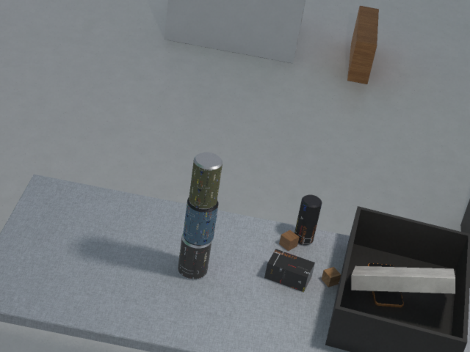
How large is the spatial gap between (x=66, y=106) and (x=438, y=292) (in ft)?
8.603

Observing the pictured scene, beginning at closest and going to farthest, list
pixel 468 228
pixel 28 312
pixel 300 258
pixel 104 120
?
1. pixel 28 312
2. pixel 300 258
3. pixel 468 228
4. pixel 104 120

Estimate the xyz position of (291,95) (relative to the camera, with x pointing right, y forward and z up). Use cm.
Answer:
(28.7, 474.7, 41.1)

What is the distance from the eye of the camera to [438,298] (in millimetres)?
2343

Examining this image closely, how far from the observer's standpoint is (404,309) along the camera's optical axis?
90.22 inches

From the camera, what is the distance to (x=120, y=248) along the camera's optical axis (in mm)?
2345

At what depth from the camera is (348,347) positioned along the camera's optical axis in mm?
2152

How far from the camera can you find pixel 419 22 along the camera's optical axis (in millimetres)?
5643

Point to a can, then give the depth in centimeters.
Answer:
(205,180), 210.5 centimeters

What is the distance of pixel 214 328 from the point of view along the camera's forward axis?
2.163 meters

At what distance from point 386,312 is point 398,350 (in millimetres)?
170

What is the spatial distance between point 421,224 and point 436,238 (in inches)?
2.26

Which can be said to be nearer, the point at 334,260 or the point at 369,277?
the point at 369,277

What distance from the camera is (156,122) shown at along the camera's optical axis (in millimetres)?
4391

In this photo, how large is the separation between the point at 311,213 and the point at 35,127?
2.173 m

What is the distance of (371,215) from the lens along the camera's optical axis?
2.408 metres

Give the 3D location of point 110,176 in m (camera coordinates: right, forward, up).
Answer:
(-0.536, 4.005, -0.002)

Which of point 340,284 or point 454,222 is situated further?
point 454,222
